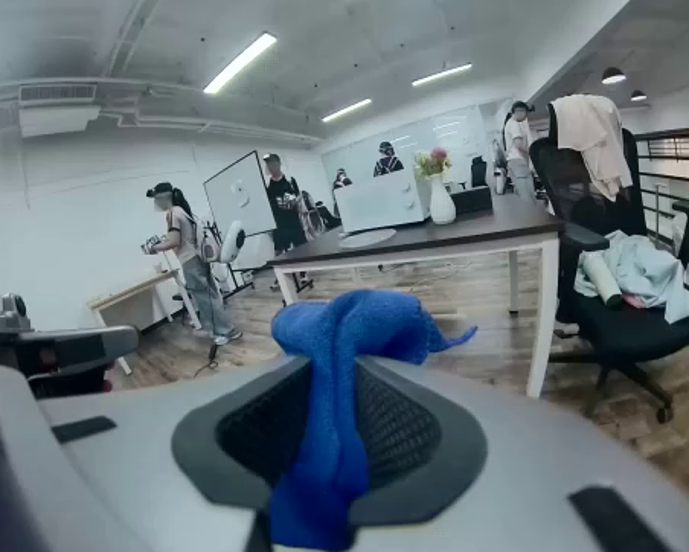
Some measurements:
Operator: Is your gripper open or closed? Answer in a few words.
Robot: Closed on an item
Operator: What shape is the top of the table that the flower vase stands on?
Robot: The tabletop is rectangular.
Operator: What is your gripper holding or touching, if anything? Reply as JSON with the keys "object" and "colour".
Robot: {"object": "cloth", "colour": "blue"}
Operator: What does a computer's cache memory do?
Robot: Cache memory keeps frequently used data close to the processor so it can be reached quickly.
Operator: What's the depth to the spot at (535, 259) in metres?
Robot: 1.91
